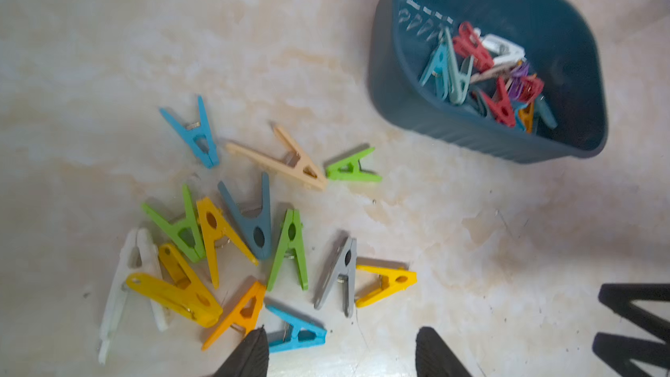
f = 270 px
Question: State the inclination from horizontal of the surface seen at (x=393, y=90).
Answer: 80 deg.

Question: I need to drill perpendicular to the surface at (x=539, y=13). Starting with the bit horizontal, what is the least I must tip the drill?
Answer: 5 deg.

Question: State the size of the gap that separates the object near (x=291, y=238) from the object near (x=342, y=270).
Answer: 1.0 cm.

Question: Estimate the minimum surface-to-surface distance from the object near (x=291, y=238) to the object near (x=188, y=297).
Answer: 3.2 cm.

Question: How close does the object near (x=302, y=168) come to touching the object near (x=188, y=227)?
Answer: 3.8 cm.

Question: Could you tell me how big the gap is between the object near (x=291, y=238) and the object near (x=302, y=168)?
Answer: 2.0 cm.

